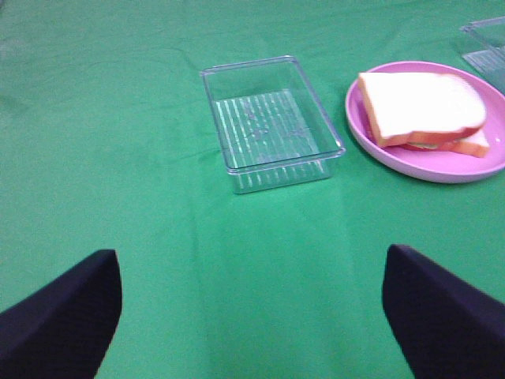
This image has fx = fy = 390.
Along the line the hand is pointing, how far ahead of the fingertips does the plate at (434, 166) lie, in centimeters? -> Approx. 33.3 cm.
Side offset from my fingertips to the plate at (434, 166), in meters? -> About 0.222 m right, I think.
